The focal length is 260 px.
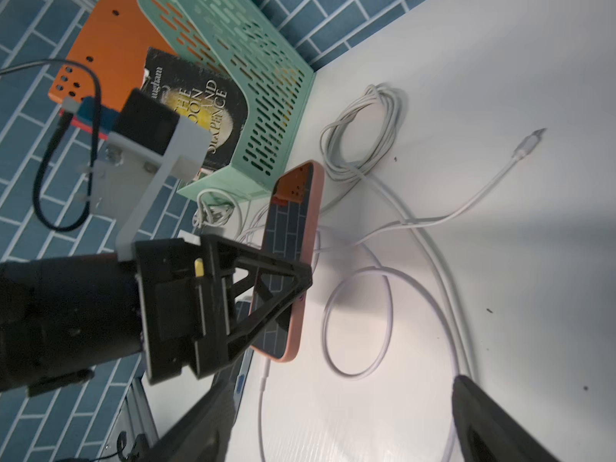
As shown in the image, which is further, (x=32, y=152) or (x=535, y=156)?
(x=32, y=152)

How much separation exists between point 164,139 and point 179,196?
596 mm

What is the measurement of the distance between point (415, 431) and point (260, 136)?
1.410ft

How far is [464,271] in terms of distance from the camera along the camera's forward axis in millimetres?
188

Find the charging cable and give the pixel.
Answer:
[262,400]

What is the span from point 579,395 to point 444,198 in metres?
0.152

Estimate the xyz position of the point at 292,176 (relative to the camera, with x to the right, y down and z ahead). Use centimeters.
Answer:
(-1.2, -4.6, 24.5)

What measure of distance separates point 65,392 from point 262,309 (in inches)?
29.15

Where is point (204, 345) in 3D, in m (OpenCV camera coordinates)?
(-0.049, 0.052, 0.131)

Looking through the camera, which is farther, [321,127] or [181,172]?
[321,127]

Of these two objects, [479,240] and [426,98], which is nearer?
[479,240]

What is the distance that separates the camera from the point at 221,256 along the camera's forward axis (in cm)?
14.8

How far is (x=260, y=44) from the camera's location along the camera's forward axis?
1.502 feet

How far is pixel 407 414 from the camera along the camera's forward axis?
0.182 metres

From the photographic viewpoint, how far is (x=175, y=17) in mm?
438

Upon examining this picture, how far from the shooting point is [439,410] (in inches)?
6.60

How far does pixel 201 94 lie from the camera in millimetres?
451

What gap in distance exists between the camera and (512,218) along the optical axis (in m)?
0.177
